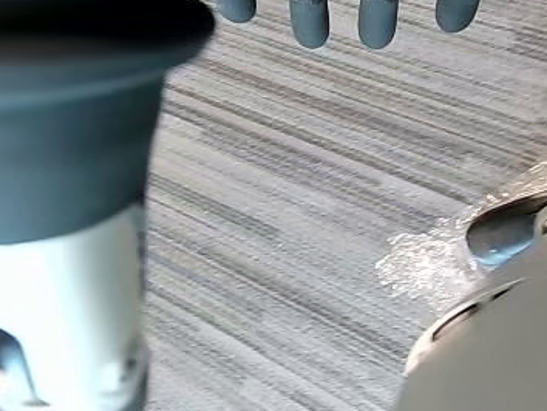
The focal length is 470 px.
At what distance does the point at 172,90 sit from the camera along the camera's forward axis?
2.333 ft

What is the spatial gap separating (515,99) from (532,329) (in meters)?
0.447

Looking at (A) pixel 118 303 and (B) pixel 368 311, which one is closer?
(A) pixel 118 303

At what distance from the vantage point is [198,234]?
2.316 ft

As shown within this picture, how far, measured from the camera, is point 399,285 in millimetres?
591

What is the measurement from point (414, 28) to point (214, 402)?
0.585 metres

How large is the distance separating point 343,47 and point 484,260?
0.324 metres

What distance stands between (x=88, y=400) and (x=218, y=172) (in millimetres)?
588

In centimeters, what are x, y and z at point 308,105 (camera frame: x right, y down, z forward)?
(4.7, -13.5, 62.3)

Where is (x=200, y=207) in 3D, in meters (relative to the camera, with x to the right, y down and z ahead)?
(-0.103, 0.002, 0.702)

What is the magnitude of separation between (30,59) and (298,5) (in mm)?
125

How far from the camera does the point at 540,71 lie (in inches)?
19.45

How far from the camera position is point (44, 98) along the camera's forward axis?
59mm

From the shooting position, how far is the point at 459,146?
21.32 inches

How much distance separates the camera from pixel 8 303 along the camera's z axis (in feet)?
0.291

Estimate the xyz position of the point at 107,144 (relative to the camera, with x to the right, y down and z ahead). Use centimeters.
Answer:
(-2.3, -0.9, 7.0)

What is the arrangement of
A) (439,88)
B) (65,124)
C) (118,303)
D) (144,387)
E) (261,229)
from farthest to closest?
(261,229), (439,88), (144,387), (118,303), (65,124)

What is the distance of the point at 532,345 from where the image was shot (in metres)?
0.140

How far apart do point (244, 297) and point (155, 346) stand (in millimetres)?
166

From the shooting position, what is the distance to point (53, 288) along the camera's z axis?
8.9 centimetres

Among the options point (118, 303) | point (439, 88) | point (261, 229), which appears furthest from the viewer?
point (261, 229)

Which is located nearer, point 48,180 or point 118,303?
point 48,180

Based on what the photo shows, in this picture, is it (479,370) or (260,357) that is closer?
(479,370)
